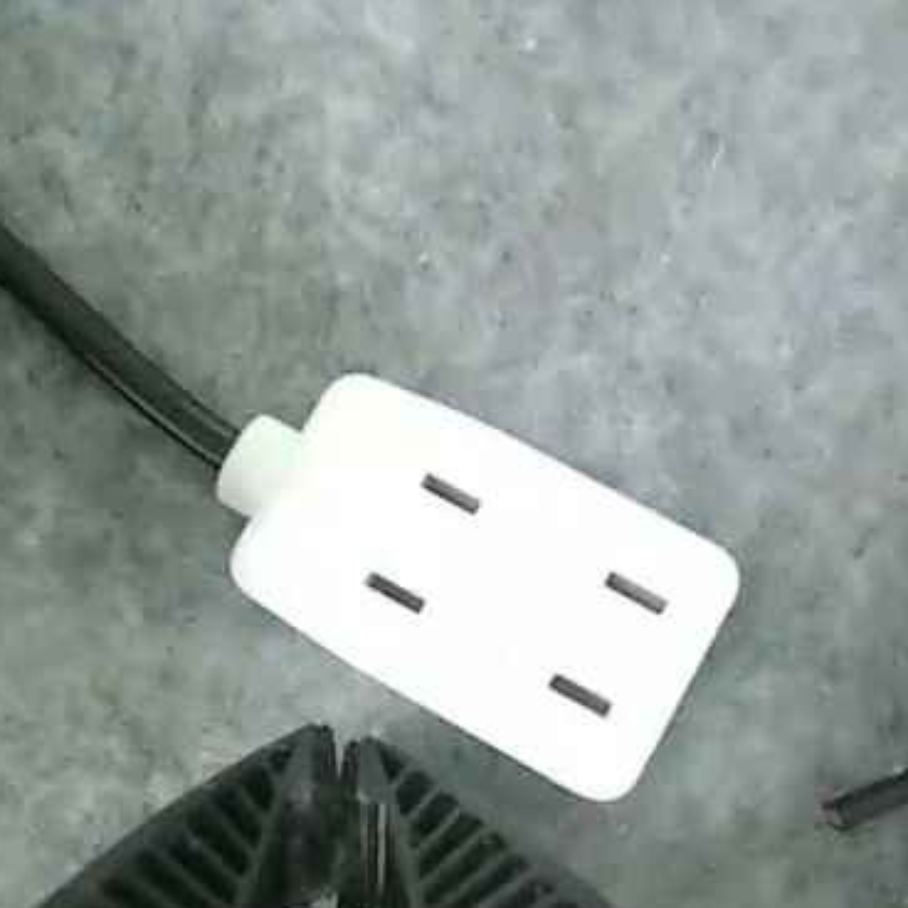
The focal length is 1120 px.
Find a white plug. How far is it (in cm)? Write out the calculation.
Pixel: (474, 573)
Endpoints: (235, 449), (685, 690)
Span in the image = √((685 - 235)² + (690 - 449)²) = 510 px
Real span ≈ 5.9 cm
Depth = focal length × real span / span in the image = 1120 × 5.9 / 510 = 13.0 cm
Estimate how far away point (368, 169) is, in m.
0.143
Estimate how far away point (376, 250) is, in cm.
14.2
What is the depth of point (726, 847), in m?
0.143
